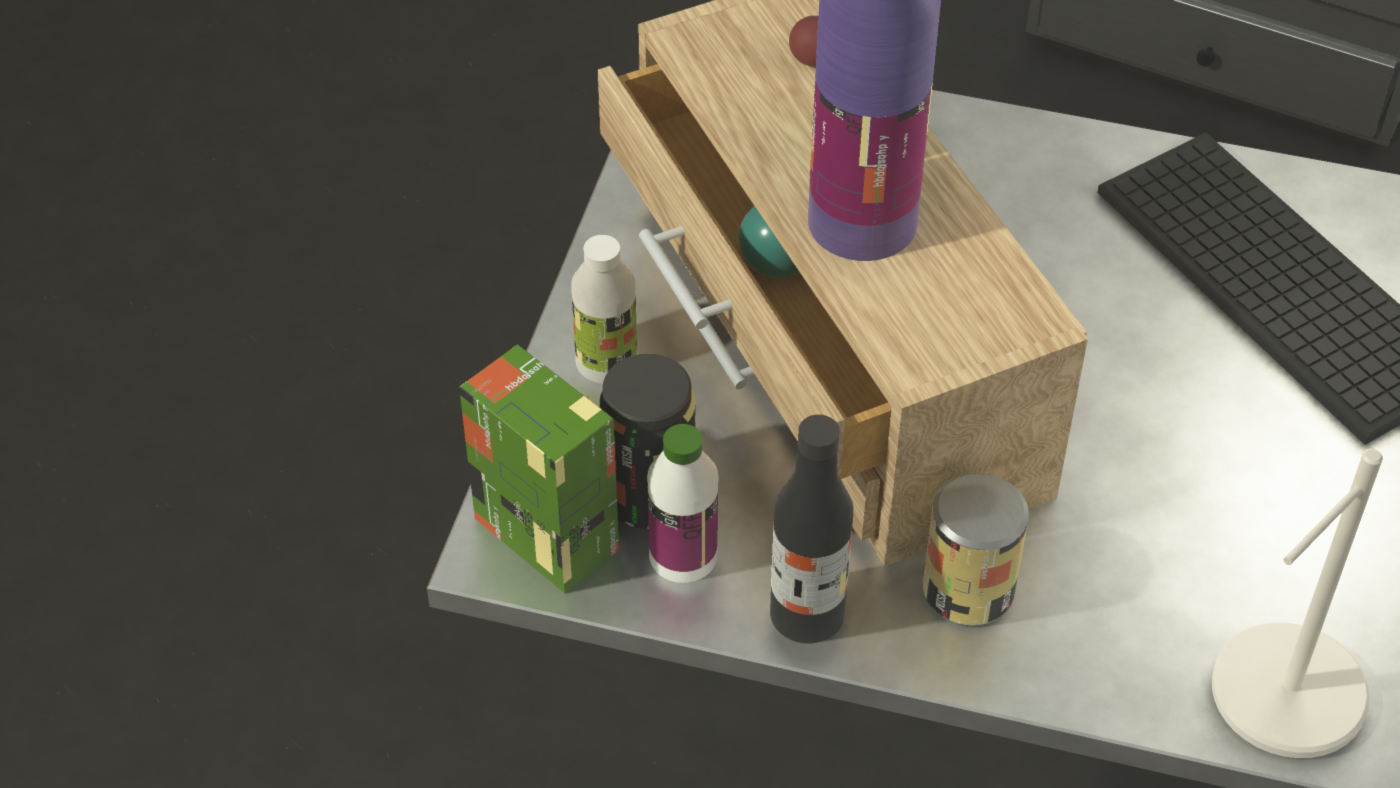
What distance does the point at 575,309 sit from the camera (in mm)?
1989

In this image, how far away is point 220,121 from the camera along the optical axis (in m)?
3.613

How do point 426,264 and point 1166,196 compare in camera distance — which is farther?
point 426,264

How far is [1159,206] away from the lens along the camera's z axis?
216.1 cm

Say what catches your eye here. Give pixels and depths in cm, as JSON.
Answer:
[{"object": "can", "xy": [974, 548], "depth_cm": 179.7}]

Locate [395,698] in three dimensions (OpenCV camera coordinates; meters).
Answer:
(-0.380, 0.380, 2.944)

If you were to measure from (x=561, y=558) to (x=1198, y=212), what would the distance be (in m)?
0.701

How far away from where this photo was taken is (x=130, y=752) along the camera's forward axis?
2893mm

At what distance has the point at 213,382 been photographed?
3276 mm

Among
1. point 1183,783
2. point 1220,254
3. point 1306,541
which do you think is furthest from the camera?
point 1183,783

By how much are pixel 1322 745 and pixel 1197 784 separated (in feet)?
3.617

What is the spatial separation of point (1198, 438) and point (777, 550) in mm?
425

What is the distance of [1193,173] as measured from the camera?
7.167 ft

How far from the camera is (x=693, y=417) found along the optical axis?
1.866 m

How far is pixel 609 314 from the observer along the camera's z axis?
197.4cm

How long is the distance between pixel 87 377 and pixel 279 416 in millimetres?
284

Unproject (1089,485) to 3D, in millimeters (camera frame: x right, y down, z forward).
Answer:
(326, 77, 1971)

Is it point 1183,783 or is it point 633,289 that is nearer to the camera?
point 633,289
